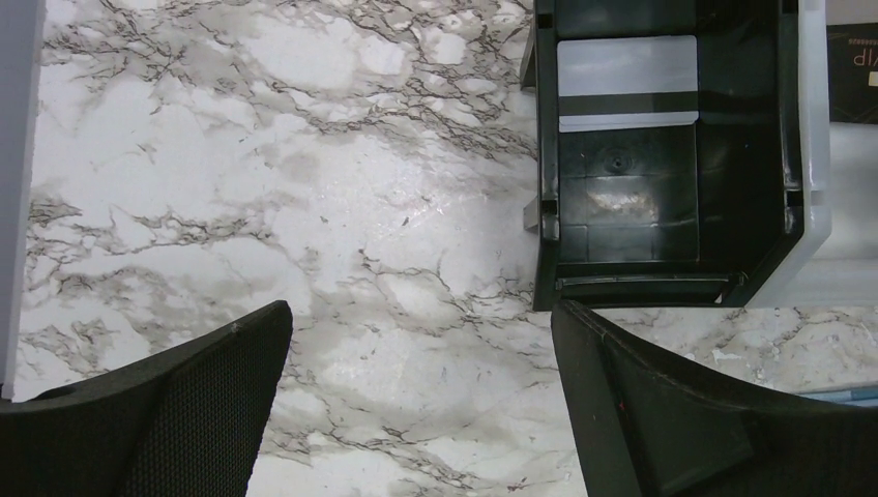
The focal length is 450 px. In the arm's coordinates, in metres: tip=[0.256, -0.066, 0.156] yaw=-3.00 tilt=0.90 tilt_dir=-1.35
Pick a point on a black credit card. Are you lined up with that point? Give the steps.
Black credit card: at (851, 36)
Spot straight below the gripper: (449, 286)
Offset right in the image ≈ 0.245 m
Offset up in the image ≈ 0.154 m
Image right, in the arm's axes = (cos(yaw), sin(yaw)) = (cos(-3.00), sin(-3.00)) = (-0.990, -0.141)
Image up, in the arm's axes = (-sin(yaw), cos(yaw)) = (0.141, -0.990)
Move = offset right * image right + offset up * image up = 0.245 * (-0.990, -0.141) + 0.154 * (0.141, -0.990) = (-0.221, -0.187) m
Goal = tip + move = (0.256, -0.066) + (-0.221, -0.187) = (0.035, -0.253) m
Length of the move = sqrt((-0.221)^2 + (-0.187)^2) = 0.289 m
Lined up (within 0.02 m)? 0.289 >= 0.02, so no
